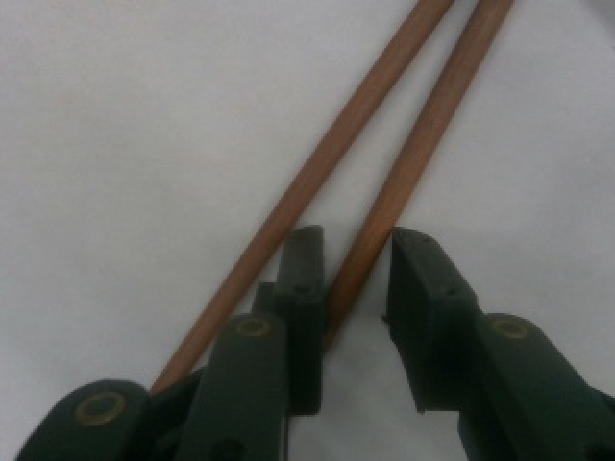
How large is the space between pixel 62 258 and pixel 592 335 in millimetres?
146

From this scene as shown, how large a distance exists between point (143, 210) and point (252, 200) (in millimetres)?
30

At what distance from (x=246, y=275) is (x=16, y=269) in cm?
6.3

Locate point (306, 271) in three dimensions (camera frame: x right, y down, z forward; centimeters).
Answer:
(0.0, 0.7, 7.5)

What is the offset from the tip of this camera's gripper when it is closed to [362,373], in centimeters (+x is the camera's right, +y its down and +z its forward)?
(0.3, 3.3, 0.2)

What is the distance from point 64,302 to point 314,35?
98 mm

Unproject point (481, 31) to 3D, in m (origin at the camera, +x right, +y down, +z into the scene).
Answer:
(0.044, -0.051, 0.105)

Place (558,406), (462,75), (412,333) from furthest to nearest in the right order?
(462,75) → (412,333) → (558,406)

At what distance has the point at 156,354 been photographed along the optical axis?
11.6 centimetres

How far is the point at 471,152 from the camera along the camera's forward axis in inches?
4.28

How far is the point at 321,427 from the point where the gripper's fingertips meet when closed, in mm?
49

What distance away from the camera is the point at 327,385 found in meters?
0.12

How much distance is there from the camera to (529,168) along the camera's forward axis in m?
0.11

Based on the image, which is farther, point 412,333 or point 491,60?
point 491,60

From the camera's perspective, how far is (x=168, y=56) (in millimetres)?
109

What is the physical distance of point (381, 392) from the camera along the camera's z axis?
115 mm

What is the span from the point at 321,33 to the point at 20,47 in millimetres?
79

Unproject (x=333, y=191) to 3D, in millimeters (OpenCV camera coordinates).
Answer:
(7, -10, 111)

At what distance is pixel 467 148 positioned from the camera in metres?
0.11

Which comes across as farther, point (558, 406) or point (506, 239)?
point (506, 239)

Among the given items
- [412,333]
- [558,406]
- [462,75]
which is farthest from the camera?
[462,75]

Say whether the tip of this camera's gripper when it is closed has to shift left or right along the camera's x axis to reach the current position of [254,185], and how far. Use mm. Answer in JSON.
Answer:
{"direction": "left", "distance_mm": 26}

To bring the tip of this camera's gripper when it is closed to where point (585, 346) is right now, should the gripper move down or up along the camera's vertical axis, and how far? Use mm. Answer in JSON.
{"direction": "down", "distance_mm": 25}

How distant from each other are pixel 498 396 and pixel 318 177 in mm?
68

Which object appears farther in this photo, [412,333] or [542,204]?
[542,204]

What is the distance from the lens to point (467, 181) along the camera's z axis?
10.9 cm

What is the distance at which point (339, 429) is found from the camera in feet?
0.38
